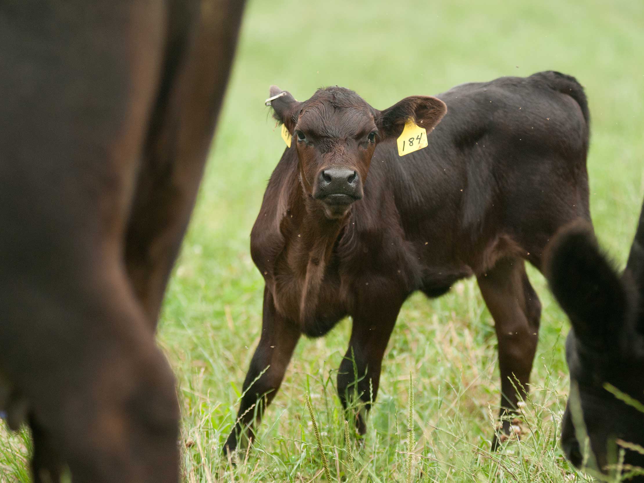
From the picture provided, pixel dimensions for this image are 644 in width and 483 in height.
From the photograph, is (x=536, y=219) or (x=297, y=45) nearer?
(x=536, y=219)

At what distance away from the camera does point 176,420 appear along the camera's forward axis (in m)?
2.83

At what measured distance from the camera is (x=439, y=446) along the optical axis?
21.2 ft

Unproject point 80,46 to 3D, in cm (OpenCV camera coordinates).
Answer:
(-40, -33, 255)

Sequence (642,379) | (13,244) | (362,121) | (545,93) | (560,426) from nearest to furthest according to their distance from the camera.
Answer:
1. (13,244)
2. (642,379)
3. (560,426)
4. (362,121)
5. (545,93)

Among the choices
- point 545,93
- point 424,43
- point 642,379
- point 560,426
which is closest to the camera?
point 642,379

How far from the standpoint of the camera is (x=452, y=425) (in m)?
6.66

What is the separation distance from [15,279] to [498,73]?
29692 mm

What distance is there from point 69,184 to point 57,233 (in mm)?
83

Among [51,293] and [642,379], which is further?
[642,379]

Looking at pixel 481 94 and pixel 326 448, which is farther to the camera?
pixel 481 94

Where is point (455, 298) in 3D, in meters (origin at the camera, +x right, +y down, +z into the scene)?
(0.95, 0.41, 10.82)

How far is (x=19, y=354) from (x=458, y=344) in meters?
6.97

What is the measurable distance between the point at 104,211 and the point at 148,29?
1.13ft

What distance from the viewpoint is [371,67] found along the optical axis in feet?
122

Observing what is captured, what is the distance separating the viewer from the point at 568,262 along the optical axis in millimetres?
3860

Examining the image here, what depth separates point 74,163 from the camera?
2.53 meters

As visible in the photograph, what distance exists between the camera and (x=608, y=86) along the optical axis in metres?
30.1

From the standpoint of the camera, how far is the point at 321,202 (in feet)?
24.3

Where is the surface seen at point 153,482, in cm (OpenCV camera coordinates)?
(-30, 43, 274)

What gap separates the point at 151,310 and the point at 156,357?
67cm

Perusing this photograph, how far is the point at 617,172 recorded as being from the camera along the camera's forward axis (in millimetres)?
16457

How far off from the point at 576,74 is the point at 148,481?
98.2 feet
